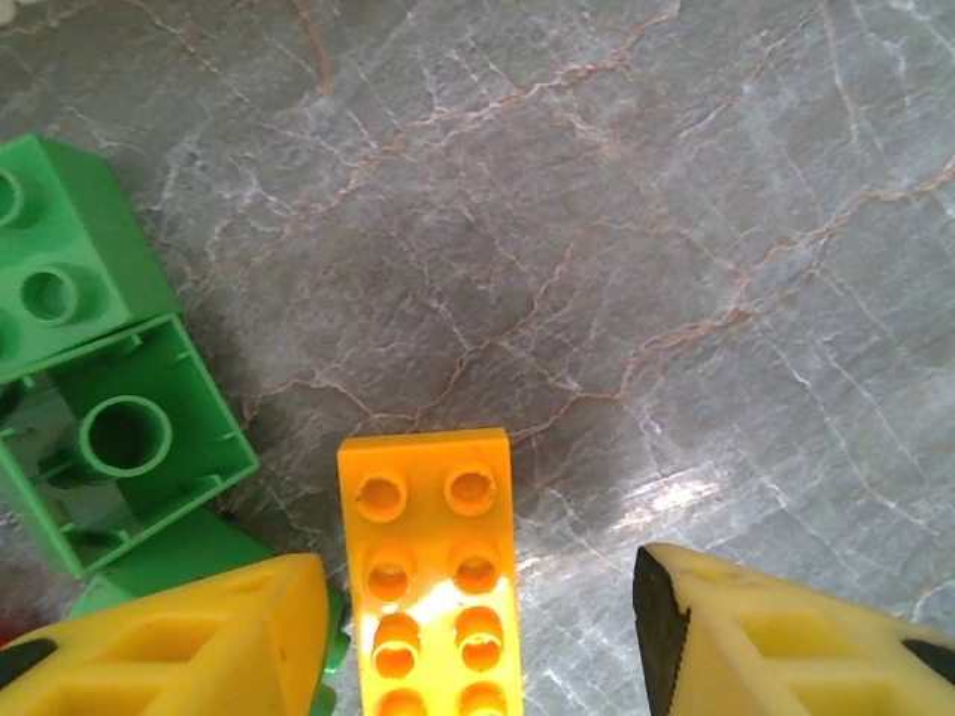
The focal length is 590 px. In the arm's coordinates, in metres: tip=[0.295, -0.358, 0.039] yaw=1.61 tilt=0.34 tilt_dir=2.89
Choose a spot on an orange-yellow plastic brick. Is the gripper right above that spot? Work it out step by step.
Orange-yellow plastic brick: at (426, 498)
Where the gripper would land: (471, 543)
Gap right in the image ≈ -0.008 m
Gap up in the image ≈ 0.007 m
Image right, in the arm's axes = (cos(yaw), sin(yaw)) = (cos(1.61), sin(1.61)) = (-0.039, 0.999)
Image up, in the arm's axes = (-sin(yaw), cos(yaw)) = (-0.999, -0.039)
Move = gap right × image right + gap up × image up = -0.008 × (-0.039, 0.999) + 0.007 × (-0.999, -0.039) = (-0.007, -0.008) m
Target = tip + move = (0.295, -0.358) + (-0.007, -0.008) = (0.288, -0.366) m
Distance to move = √((-0.007)² + (-0.008)²) = 0.011 m
Lined up (within 0.02 m)? 0.011 < 0.02, so yes
